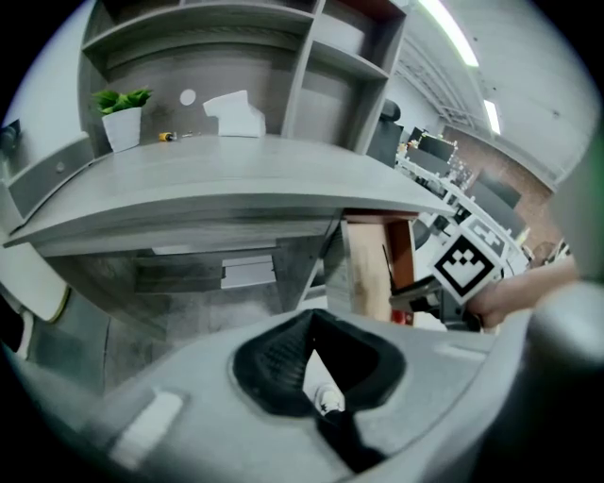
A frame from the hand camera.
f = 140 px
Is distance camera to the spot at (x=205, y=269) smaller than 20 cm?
No

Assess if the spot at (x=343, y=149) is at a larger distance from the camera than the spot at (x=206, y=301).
No

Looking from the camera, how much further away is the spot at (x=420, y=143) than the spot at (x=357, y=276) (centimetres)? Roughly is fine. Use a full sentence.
The additional distance from the camera to the spot at (x=420, y=143), beyond the spot at (x=357, y=276), is 150 cm.

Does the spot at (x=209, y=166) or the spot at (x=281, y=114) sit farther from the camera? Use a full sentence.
Of the spot at (x=209, y=166) and the spot at (x=281, y=114), the more distant from the viewpoint is the spot at (x=281, y=114).

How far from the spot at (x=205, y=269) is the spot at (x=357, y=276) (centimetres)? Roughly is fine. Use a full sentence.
Taking depth into account, the spot at (x=357, y=276) and the spot at (x=205, y=269) are 54 cm apart.

